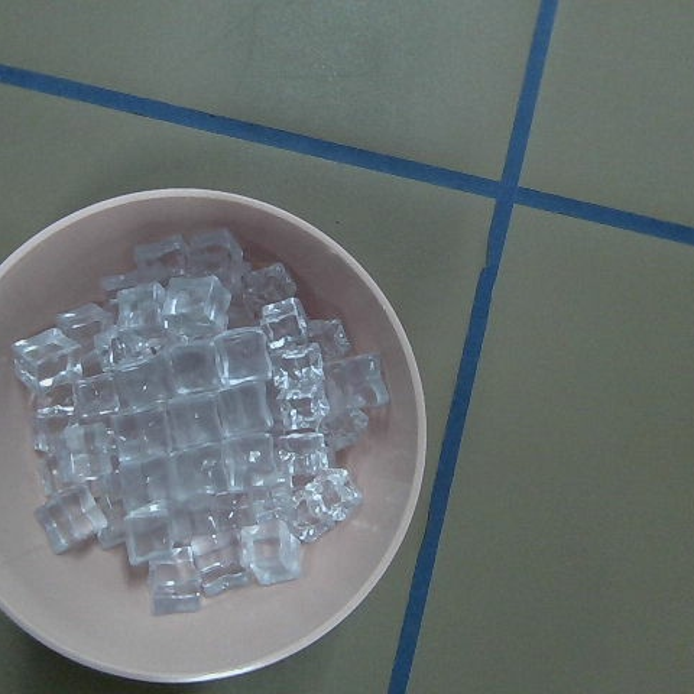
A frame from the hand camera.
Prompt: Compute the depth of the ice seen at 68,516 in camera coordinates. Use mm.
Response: 321

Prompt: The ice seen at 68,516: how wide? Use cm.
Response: 2.5

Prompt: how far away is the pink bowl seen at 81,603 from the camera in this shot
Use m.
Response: 0.303

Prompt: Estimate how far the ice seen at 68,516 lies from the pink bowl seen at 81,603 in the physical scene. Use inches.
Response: 1.6

